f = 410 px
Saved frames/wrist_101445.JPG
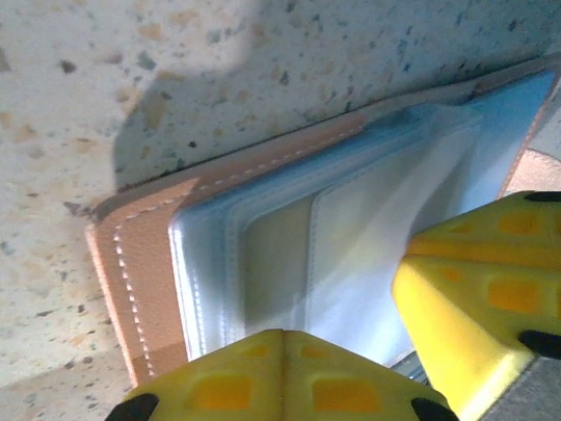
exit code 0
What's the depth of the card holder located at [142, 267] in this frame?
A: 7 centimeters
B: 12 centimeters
A
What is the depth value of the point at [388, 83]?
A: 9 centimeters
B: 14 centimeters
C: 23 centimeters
A
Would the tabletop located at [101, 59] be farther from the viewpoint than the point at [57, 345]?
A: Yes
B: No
B
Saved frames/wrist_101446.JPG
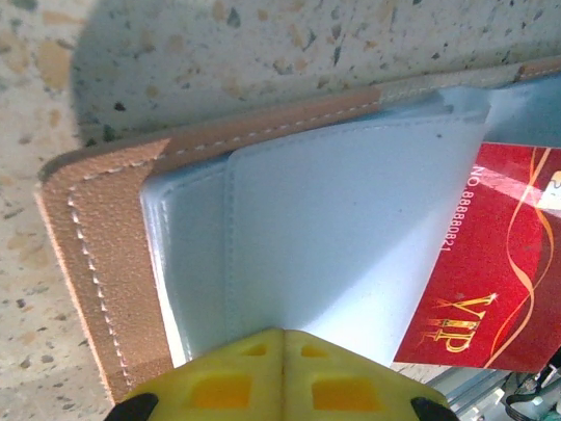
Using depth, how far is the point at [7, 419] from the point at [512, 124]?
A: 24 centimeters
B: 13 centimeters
B
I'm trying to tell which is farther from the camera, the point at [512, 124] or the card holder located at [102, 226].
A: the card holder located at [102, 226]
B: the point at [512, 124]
B
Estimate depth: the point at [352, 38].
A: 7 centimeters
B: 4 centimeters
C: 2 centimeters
A
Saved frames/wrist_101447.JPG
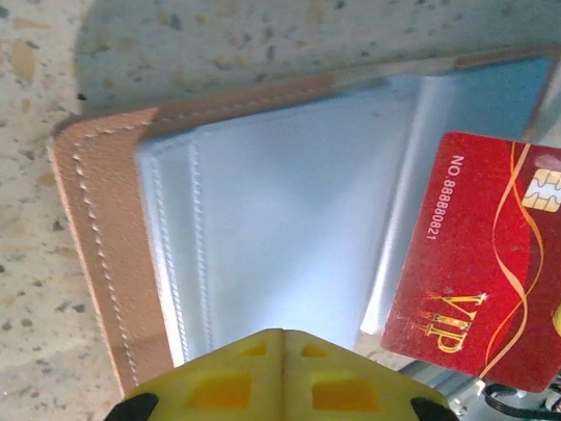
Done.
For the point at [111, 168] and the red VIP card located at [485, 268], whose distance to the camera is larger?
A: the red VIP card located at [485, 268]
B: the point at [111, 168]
A
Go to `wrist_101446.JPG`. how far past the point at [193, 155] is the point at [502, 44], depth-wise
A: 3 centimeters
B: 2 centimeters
A
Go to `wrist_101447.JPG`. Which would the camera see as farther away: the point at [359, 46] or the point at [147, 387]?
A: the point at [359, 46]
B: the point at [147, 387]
A
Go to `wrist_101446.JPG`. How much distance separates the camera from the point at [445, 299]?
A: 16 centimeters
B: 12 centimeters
B
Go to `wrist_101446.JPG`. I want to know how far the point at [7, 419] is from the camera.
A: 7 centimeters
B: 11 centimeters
A
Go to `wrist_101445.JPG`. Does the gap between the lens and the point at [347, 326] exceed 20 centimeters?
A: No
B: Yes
A
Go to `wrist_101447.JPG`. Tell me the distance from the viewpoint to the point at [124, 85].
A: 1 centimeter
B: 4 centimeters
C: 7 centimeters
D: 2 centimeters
C
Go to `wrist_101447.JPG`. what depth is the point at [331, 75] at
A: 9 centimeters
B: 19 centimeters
A
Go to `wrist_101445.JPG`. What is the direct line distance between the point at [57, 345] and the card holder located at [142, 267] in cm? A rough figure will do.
2 centimeters.
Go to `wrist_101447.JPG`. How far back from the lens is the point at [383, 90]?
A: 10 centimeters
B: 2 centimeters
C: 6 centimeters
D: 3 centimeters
A
